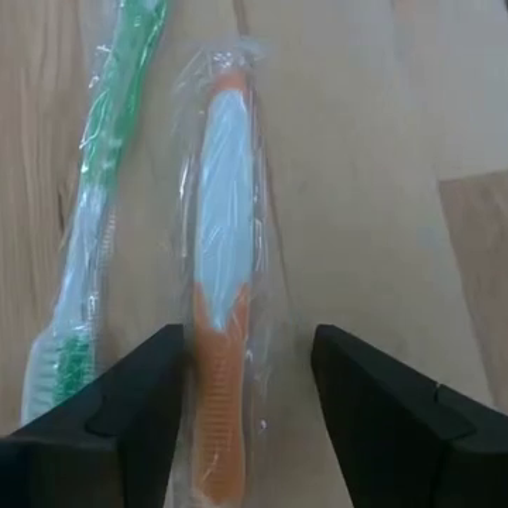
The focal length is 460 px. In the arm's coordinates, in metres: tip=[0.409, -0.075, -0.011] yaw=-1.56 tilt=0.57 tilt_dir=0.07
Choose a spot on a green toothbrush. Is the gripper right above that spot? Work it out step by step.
Green toothbrush: pixel (98, 225)
Going straight down, the gripper lands at: (258, 338)
Gap right in the picture ≈ -0.039 m
Gap up in the picture ≈ 0.027 m
Picture right, in the arm's axes = (cos(yaw), sin(yaw)) = (cos(-1.56), sin(-1.56)) = (0.011, -1.000)
Picture up, in the arm's axes = (-sin(yaw), cos(yaw)) = (1.000, 0.011)
Move = gap right × picture right + gap up × picture up = -0.039 × (0.011, -1.000) + 0.027 × (1.000, 0.011) = (0.027, 0.039) m
New position = tip + move = (0.409, -0.075) + (0.027, 0.039) = (0.436, -0.036) m
Length of the move = √(0.027² + 0.039²) = 0.047 m
Lined up (within 0.02 m)? 0.047 ≥ 0.02, so no
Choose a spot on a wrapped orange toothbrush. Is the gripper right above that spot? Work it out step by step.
Wrapped orange toothbrush: pixel (220, 268)
Going straight down, the gripper lands at: (258, 338)
Gap right in the picture ≈ -0.009 m
Gap up in the picture ≈ 0.016 m
Picture right, in the arm's axes = (cos(yaw), sin(yaw)) = (cos(-1.56), sin(-1.56)) = (0.011, -1.000)
Picture up, in the arm's axes = (-sin(yaw), cos(yaw)) = (1.000, 0.011)
Move = gap right × picture right + gap up × picture up = -0.009 × (0.011, -1.000) + 0.016 × (1.000, 0.011) = (0.016, 0.009) m
New position = tip + move = (0.409, -0.075) + (0.016, 0.009) = (0.425, -0.066) m
Length of the move = √(0.016² + 0.009²) = 0.018 m
Lined up (within 0.02 m)? 0.018 < 0.02, so yes
